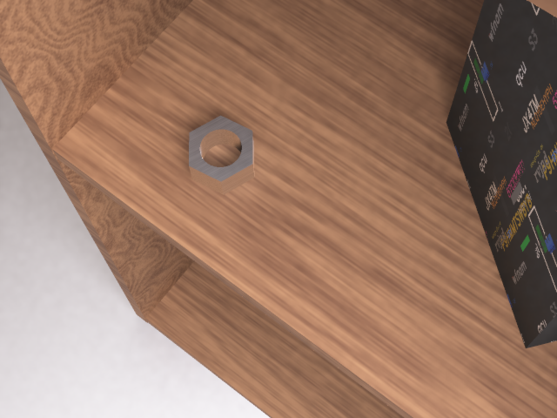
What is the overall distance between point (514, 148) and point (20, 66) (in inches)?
6.98

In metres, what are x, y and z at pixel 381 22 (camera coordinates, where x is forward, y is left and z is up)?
(0.416, -0.045, 0.082)

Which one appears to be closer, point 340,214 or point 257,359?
point 340,214

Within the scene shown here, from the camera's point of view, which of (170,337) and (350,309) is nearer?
(350,309)

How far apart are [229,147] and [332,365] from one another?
0.268m

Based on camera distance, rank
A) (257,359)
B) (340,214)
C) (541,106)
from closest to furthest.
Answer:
1. (541,106)
2. (340,214)
3. (257,359)

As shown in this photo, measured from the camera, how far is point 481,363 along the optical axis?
0.358 m

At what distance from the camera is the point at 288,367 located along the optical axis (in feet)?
2.042

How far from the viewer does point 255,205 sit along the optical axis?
15.12 inches

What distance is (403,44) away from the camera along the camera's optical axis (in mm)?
411

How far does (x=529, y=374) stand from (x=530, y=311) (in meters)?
0.029

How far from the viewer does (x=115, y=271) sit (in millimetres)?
552

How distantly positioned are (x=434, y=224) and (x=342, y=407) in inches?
10.38

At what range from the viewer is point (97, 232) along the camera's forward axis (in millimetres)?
485

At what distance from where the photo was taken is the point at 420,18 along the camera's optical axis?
1.366ft

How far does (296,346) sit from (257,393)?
0.040 meters

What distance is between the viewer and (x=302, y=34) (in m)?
0.414

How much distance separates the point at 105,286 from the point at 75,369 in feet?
0.200

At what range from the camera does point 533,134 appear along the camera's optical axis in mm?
298

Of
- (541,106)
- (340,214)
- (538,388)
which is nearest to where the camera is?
(541,106)

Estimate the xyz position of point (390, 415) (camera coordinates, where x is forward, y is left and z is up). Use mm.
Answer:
(609, -72, -133)

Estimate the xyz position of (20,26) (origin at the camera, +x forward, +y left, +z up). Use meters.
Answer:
(0.327, 0.089, 0.063)
